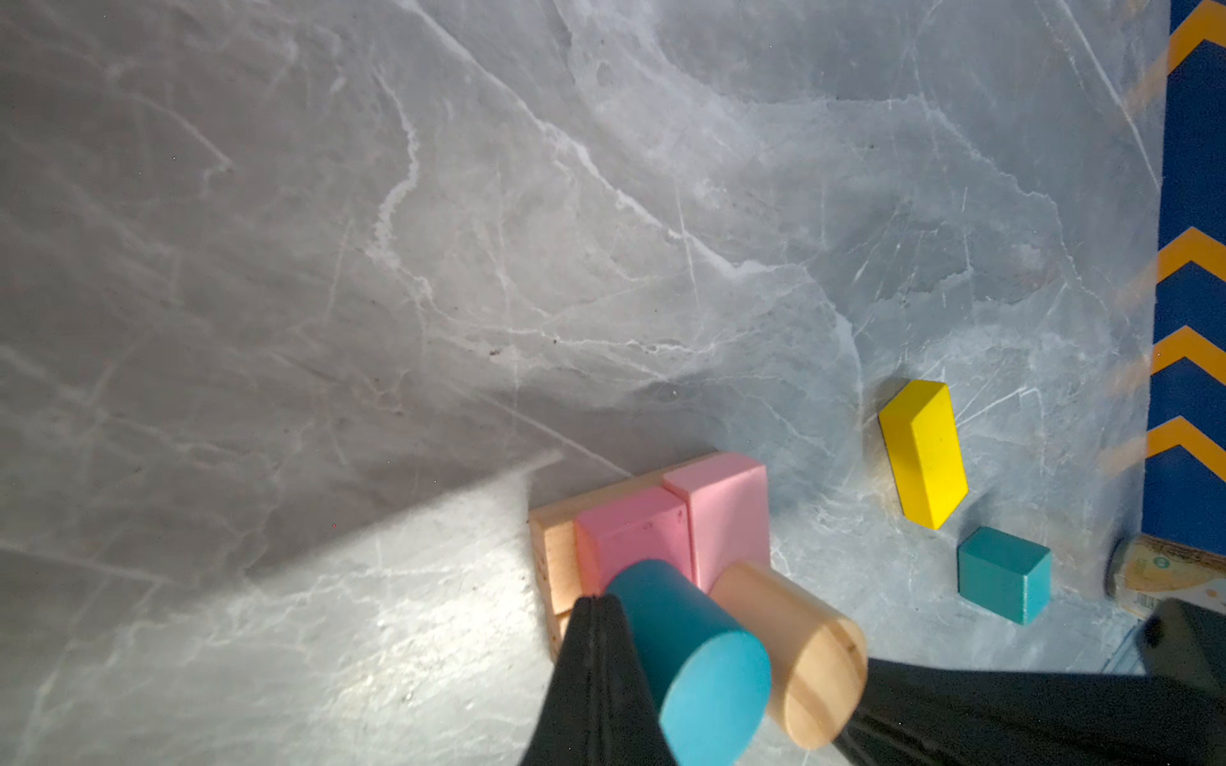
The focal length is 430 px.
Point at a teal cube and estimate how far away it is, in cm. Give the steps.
Pixel: (1002, 562)
Edge pixels: (990, 610), (1017, 536)
Size in the image = √((1017 − 990)² + (610 − 536)²) = 79 px
Physical size ≈ 4.1 cm
Distance from the camera = focal length × physical size / size in the image = 430 × 4.1 / 79 = 22.3 cm
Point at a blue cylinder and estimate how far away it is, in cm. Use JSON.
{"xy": [704, 660], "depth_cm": 8.6}
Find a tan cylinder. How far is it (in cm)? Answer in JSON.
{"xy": [811, 639], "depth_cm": 10.0}
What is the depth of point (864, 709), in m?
0.112
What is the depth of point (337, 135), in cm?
10.1
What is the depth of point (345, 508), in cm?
10.9
